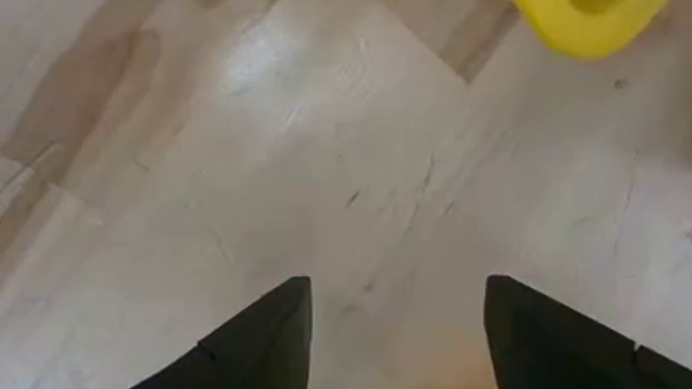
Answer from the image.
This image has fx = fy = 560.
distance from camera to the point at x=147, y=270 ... 11 cm
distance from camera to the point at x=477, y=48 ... 12 cm
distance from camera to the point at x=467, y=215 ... 13 cm
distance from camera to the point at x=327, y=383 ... 13 cm
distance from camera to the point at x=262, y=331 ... 8 cm
